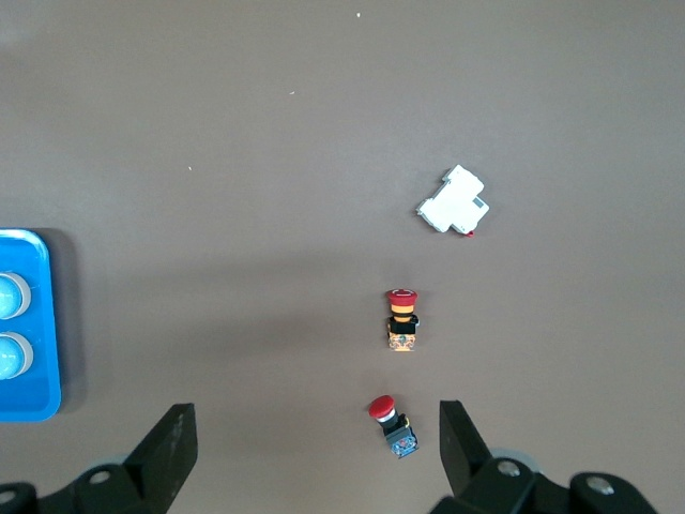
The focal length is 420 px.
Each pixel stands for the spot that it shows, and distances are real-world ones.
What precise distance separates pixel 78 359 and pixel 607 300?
0.740m

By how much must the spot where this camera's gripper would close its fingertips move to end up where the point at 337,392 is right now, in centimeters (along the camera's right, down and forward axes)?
(0.0, 12.8, 41.7)

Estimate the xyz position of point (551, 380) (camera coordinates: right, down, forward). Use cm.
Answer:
(28.7, 16.9, 57.1)

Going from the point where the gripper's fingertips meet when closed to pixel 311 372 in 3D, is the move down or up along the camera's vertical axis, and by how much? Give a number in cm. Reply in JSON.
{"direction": "down", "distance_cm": 9.8}

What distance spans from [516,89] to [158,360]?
0.604 meters

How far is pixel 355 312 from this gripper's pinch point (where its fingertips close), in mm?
404

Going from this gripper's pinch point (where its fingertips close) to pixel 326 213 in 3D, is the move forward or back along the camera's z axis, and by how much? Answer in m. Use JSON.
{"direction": "forward", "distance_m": 0.388}

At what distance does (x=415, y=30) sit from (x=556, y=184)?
269 mm

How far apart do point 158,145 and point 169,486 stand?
1.680 ft

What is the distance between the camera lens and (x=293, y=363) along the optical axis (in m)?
0.577

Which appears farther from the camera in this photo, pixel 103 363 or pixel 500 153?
pixel 103 363

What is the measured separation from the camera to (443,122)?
53.5cm

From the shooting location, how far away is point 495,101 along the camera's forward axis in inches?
20.87

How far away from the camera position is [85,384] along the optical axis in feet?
1.928

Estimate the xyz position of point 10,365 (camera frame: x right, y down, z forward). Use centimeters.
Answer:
(-43.6, 13.9, 53.4)

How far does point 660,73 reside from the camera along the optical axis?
20.53 inches

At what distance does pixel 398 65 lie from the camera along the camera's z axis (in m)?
0.528

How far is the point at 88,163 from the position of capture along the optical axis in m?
0.551

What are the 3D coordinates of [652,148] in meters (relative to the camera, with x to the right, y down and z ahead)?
(0.399, -0.143, 0.532)

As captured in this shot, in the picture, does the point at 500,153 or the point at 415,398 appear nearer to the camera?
the point at 500,153

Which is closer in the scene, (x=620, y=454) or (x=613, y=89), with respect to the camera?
(x=613, y=89)

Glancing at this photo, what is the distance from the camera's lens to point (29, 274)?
1.852ft

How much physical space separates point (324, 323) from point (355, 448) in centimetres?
18.7

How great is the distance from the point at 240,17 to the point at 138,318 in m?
0.424

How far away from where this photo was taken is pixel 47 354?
0.555 m
